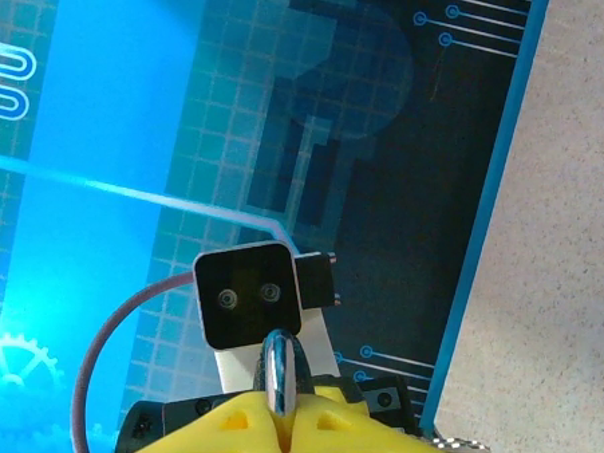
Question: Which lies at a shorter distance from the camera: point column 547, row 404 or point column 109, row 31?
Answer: point column 547, row 404

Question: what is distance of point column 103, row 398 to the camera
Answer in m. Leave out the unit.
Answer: 0.718

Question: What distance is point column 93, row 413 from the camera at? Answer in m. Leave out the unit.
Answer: 0.720

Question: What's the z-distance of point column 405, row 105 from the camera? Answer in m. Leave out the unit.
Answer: 0.699

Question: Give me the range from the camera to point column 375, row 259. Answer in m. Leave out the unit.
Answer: 0.714

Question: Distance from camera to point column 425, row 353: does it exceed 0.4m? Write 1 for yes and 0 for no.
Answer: 1

